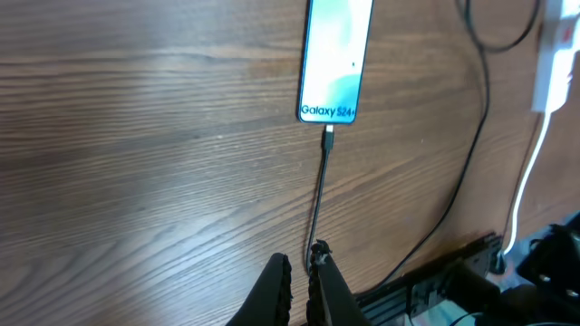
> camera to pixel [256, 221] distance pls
roughly 33.0 cm
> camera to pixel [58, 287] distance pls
roughly 26.0 cm
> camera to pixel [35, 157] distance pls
roughly 22.8 cm
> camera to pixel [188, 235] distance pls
roughly 30.0 cm
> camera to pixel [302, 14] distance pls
roughly 29.0 cm
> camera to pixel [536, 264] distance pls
roughly 28.3 cm
